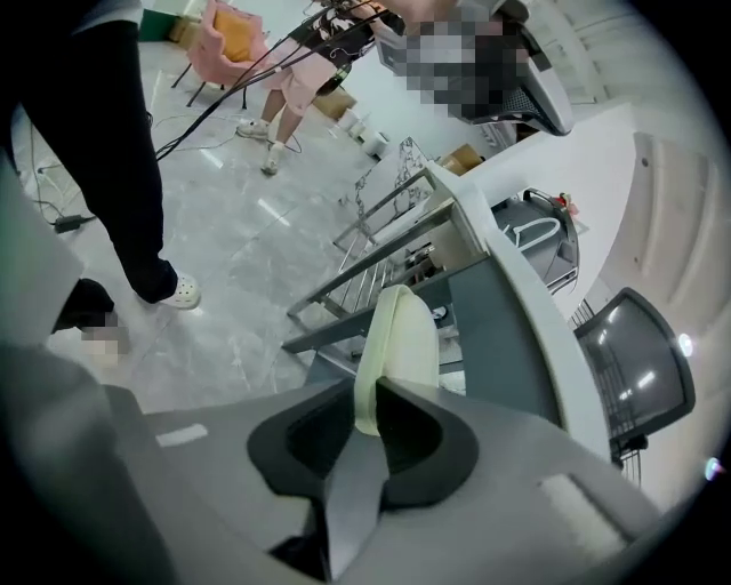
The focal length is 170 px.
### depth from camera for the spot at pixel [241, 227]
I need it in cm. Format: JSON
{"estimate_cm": 68.5}

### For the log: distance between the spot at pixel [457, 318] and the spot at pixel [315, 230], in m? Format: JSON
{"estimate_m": 1.068}

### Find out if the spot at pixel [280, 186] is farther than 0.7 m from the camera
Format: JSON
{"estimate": true}

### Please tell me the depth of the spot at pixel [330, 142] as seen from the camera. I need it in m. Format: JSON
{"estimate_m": 1.924}

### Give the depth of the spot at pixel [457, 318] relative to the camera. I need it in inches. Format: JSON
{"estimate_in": 8.1}

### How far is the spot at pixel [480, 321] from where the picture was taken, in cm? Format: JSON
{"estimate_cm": 17.7}

